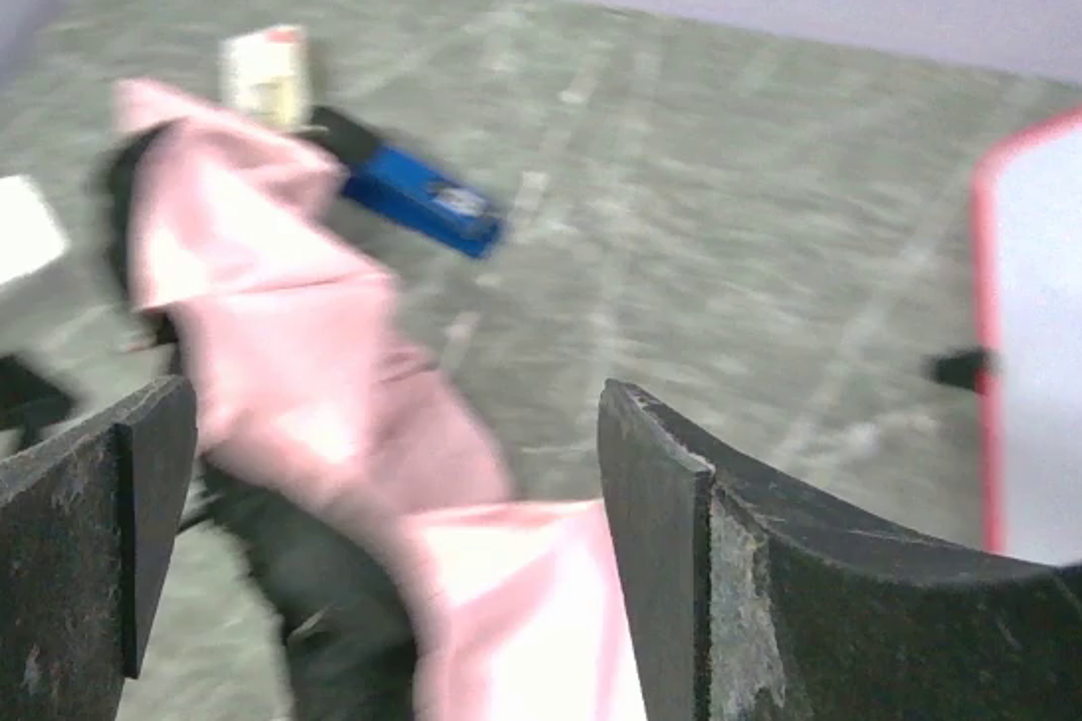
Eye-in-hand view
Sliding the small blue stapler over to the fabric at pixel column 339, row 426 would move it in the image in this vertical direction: down.
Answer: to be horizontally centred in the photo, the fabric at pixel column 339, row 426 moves right.
